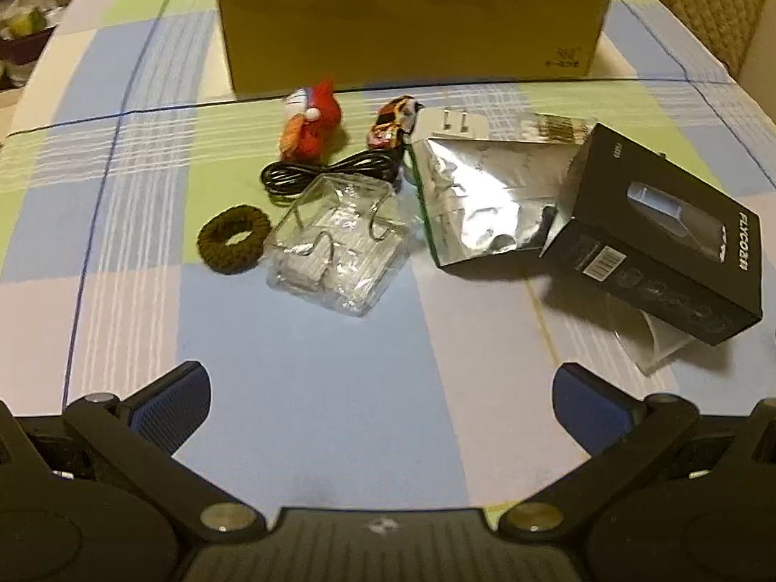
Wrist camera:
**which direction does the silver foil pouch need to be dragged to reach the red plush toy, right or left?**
left

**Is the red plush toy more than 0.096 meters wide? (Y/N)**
N

